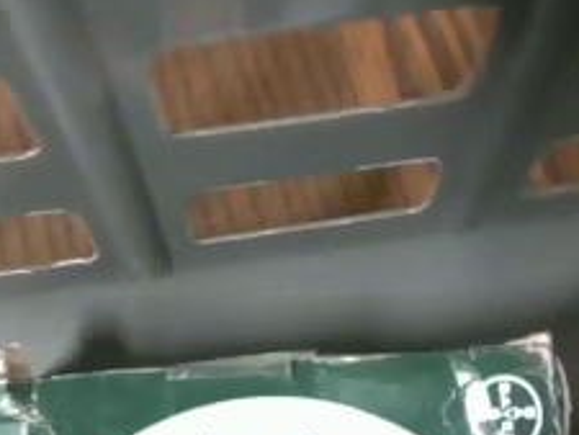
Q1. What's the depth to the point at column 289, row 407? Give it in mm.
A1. 77

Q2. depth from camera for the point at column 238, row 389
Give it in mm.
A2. 77

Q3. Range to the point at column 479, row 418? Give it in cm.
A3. 7.8

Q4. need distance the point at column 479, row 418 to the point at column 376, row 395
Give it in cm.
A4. 1.0

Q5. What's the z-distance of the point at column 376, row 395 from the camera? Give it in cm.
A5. 7.8

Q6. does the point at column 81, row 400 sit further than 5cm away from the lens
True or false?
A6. True

